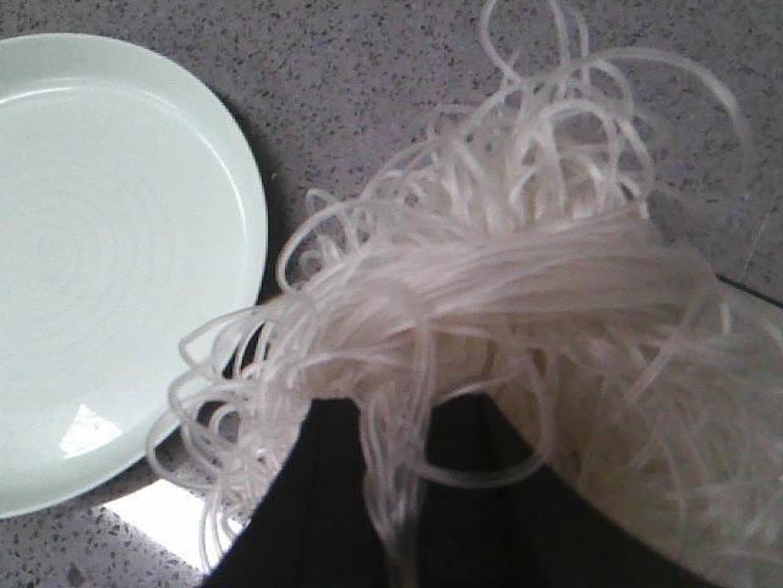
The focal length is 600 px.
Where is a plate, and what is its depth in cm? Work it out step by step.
Position in the image: (135, 207)
Endpoints: (133, 45), (133, 462)
Span in pixels = 462 - 45 = 417 px
True span ≈ 15.8 cm
Distance = focal length * true span / span in pixels = 600 * 15.8 / 417 = 22.7 cm
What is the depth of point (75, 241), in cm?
23.4
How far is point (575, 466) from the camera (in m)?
0.11
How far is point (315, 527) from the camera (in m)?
0.08
